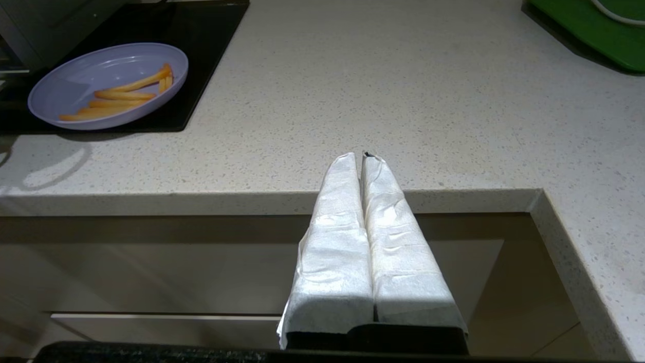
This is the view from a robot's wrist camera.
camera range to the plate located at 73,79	47 centimeters
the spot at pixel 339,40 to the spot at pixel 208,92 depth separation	8 centimeters
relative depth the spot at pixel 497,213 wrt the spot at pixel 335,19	-25 centimeters
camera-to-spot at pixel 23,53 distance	45 centimeters
